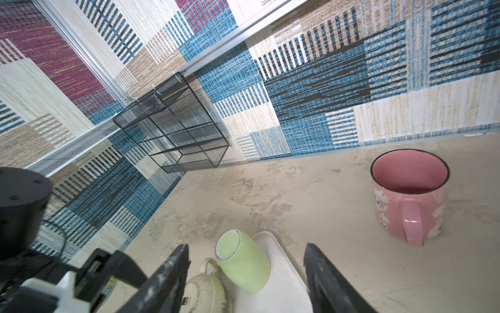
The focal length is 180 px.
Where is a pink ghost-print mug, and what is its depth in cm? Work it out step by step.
Position in the image: (410, 174)
Edges: (401, 238), (413, 149)
Size in the image = sqrt((413 - 401)^2 + (238 - 149)^2) = 90 px
Physical size ≈ 13.8 cm
Distance = focal length * physical size / size in the image = 180 * 13.8 / 90 = 27.6 cm
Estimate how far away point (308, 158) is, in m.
0.556
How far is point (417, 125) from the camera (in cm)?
43.2
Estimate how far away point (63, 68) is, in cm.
65.2
